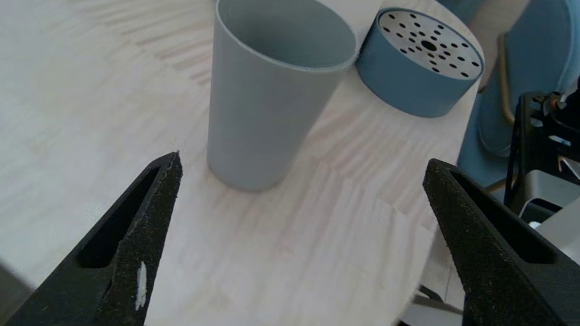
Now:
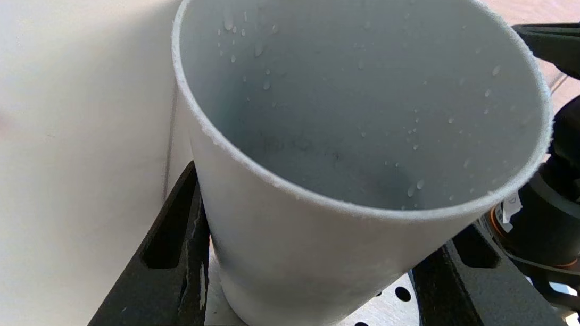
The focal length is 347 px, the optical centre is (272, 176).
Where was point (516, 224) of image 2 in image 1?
[569, 102]
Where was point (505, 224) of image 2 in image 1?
[561, 102]
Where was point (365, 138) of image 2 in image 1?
out of view
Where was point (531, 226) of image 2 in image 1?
[577, 103]
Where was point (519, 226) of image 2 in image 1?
[569, 104]
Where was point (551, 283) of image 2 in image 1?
out of view
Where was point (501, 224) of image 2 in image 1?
[558, 103]
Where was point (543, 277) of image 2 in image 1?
[576, 143]
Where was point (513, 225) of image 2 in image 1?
[567, 103]
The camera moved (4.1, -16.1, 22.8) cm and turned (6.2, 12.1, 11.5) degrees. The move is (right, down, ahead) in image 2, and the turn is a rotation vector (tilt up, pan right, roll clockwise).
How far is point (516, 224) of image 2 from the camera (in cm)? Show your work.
Match in image 1: (569, 102)
Lens distortion: small
Corrected for the turn = (569, 102) rotated by (-6.2, -12.1, -11.5) degrees = (442, 105)
Parallax in y = 105 - 224 = -119 px
Pixels from centre = 105 - 176 = -71 px
Depth = (focal length · move down - pixels from centre · move ahead) / parallax = (347 · (-16.1) - (-71) · 22.8) / (-119) = (-5586.7 - (-1618.8)) / (-119) = -3967.9 / (-119) = 33.3 cm
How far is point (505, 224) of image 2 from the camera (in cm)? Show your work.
Match in image 1: (561, 102)
Lens distortion: small
Corrected for the turn = (561, 102) rotated by (-6.2, -12.1, -11.5) degrees = (437, 106)
Parallax in y = 106 - 224 = -118 px
Pixels from centre = 106 - 176 = -70 px
Depth = (focal length · move down - pixels from centre · move ahead) / parallax = (347 · (-16.1) - (-70) · 22.8) / (-118) = (-5586.7 - (-1596)) / (-118) = -3990.7 / (-118) = 33.8 cm
